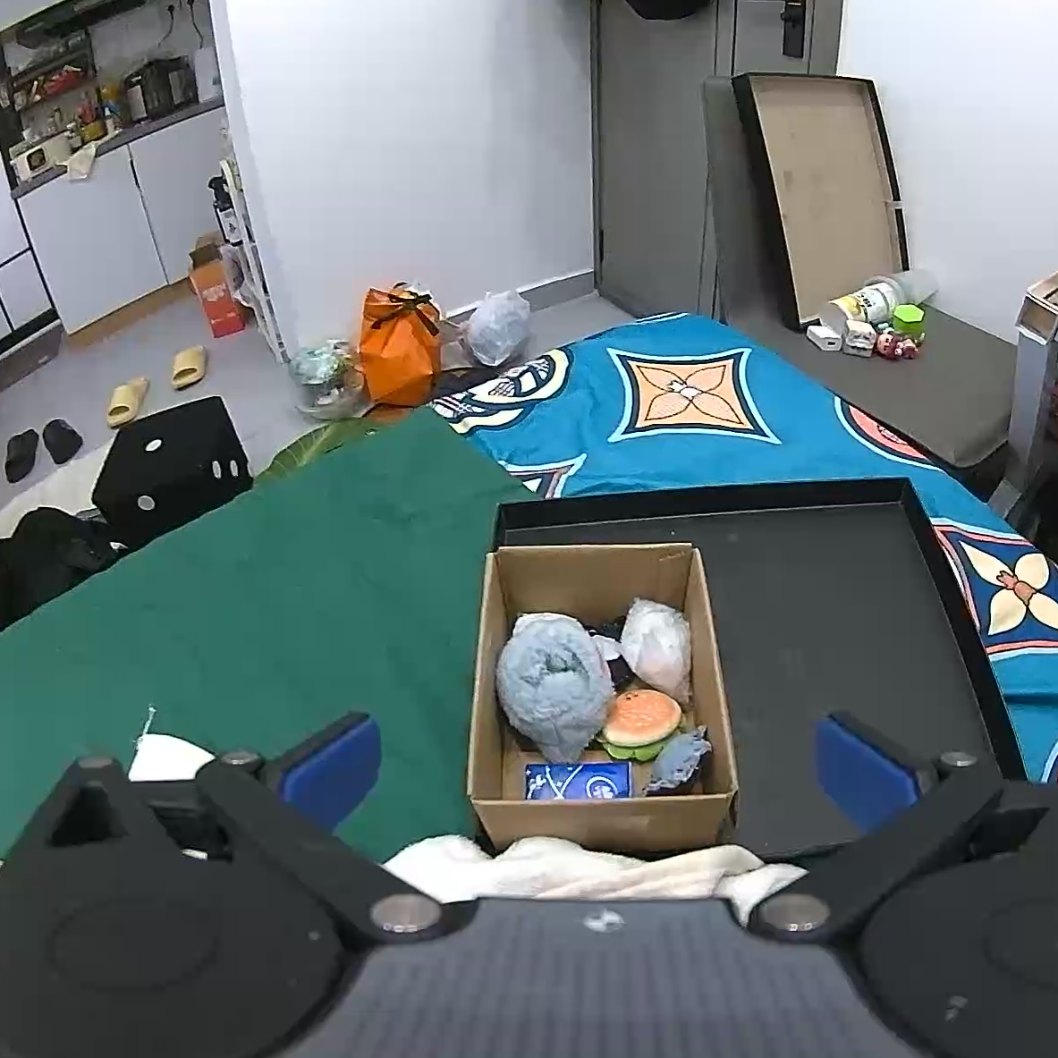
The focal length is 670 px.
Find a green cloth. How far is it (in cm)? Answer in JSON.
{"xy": [329, 595], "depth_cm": 58.9}
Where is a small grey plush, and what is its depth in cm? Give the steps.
Position in the image: (553, 680)
Opposite edges: (509, 639), (601, 726)
Apparent span = √((601 − 509)² + (726 − 639)²) = 127 px
Physical span ≈ 8.5 cm
Distance = focal length × physical span ÷ apparent span = 670 × 8.5 ÷ 127 = 44.8 cm
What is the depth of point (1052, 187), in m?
0.73
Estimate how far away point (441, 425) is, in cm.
75.1
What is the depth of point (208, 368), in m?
1.73
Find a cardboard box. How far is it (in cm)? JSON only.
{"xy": [209, 280], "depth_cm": 172.2}
